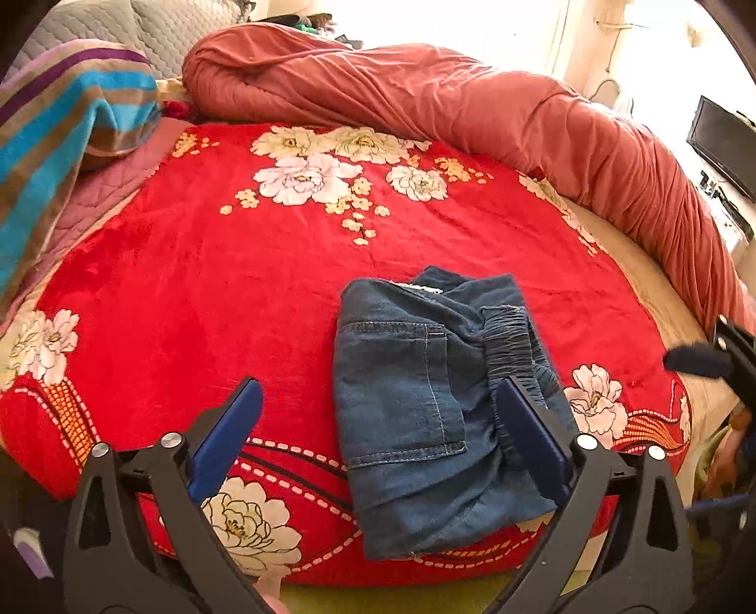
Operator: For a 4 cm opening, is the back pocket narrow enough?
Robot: No.
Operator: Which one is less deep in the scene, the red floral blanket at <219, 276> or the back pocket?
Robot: The back pocket.
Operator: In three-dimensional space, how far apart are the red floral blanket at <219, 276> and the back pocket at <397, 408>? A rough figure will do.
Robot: About 21 cm.
